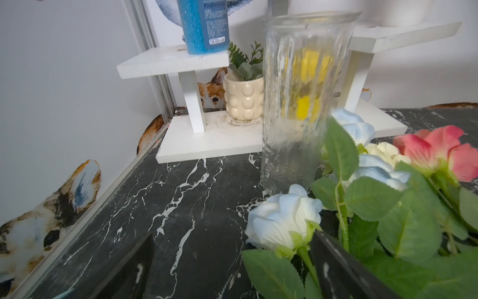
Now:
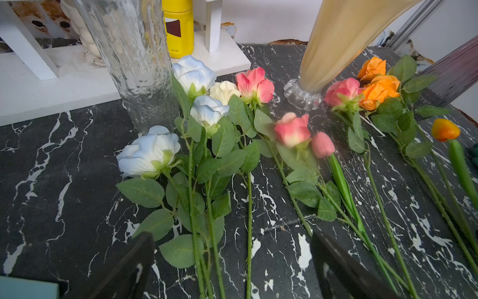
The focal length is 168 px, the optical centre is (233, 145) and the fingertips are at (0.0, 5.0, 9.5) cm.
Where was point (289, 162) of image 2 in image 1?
out of view
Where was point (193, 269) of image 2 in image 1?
out of view
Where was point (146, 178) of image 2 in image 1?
[282, 257]
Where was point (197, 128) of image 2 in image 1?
[365, 199]
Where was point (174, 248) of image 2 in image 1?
out of view
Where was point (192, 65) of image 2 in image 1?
[344, 119]
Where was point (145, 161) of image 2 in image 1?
[282, 229]
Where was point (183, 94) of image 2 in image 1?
[347, 146]
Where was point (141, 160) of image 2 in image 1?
[278, 226]
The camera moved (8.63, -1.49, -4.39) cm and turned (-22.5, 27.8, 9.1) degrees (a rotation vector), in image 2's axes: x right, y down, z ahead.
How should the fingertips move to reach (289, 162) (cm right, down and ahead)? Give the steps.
Same point in image 1: out of view, so can't triangulate
Estimated depth ≈ 28.7 cm
Right of the camera ≈ 9.5 cm
Down from the camera ≈ 2.6 cm
From the fingertips = (right, down, depth) - fingertips = (9.5, 2.6, 28.7) - (0.0, 5.0, 9.5) = (9.5, -2.4, 19.2) cm
Would closing now pinch that exact spot? no
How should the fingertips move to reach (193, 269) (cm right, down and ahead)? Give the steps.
Same point in image 1: out of view, so can't triangulate
Estimated depth ≈ 21.1 cm
Right of the camera ≈ -5.1 cm
Down from the camera ≈ 14.7 cm
From the fingertips = (right, down, depth) - fingertips = (-5.1, 14.7, 21.1) - (0.0, 5.0, 9.5) = (-5.1, 9.7, 11.6) cm
Would closing now pinch that exact spot? no
